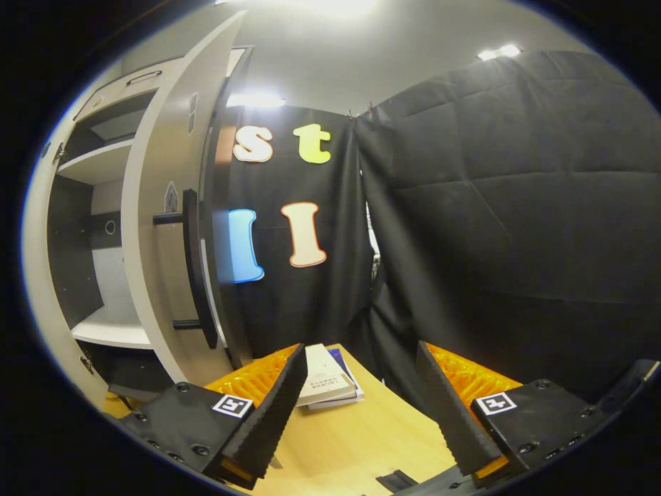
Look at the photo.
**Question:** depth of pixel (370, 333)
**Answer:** 1.029 m

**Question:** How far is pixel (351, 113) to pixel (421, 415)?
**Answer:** 1.722 m

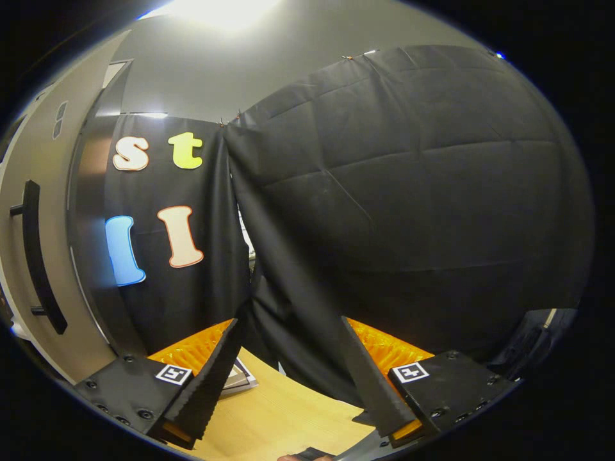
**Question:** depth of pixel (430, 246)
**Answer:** 0.472 m

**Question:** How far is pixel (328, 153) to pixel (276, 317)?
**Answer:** 0.823 m

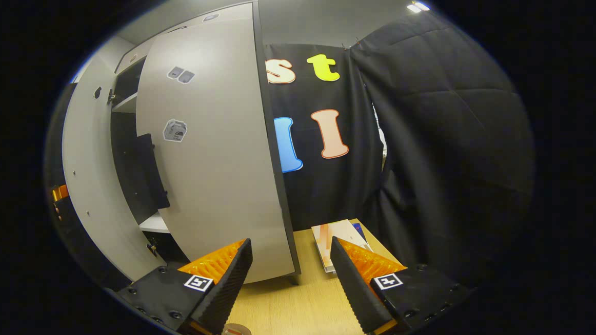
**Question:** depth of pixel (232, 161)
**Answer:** 0.267 m

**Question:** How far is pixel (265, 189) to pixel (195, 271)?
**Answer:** 0.232 m

